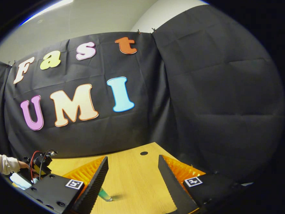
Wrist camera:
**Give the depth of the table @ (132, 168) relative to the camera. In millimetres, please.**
504

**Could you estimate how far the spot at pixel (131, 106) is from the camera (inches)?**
32.9

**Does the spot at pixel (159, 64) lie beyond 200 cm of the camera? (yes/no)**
No.

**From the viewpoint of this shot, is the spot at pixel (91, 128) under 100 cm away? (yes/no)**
Yes.

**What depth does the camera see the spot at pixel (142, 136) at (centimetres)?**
84.8

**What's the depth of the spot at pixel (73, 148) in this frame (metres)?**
0.642

